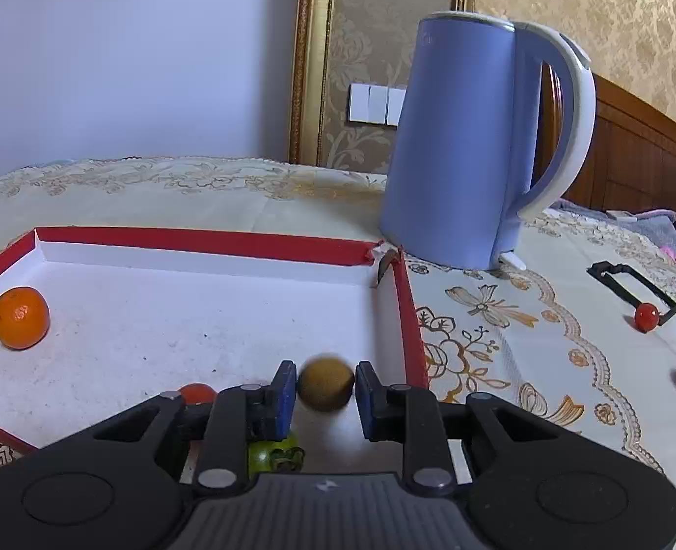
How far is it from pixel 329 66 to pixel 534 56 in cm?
59.2

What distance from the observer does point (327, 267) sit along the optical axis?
0.264 meters

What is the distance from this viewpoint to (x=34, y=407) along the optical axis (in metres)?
0.139

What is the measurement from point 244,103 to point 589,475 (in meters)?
0.930

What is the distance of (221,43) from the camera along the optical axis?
2.385 feet

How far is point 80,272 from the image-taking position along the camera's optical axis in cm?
25.2

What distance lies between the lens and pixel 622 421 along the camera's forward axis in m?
0.169

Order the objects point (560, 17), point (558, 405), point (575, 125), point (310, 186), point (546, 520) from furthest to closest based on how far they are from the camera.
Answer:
point (560, 17) > point (310, 186) > point (575, 125) > point (558, 405) > point (546, 520)

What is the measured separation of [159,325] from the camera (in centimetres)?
21.2

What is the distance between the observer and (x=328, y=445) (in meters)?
0.156

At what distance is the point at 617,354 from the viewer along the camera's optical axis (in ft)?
0.743

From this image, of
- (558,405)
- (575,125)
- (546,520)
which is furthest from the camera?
(575,125)

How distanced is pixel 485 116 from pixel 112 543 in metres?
0.324

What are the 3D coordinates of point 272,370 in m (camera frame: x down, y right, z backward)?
(0.052, -0.036, -0.194)

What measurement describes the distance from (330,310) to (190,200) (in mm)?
263

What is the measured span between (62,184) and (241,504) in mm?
611

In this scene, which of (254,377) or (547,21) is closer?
(254,377)

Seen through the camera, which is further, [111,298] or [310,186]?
[310,186]

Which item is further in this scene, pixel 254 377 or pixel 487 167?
pixel 487 167

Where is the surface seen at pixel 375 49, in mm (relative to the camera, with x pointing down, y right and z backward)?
(-502, 88, -708)

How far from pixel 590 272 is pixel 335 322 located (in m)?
0.315

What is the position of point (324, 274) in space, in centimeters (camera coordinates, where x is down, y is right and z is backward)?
(-0.1, -1.0, -26.5)

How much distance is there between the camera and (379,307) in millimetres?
243
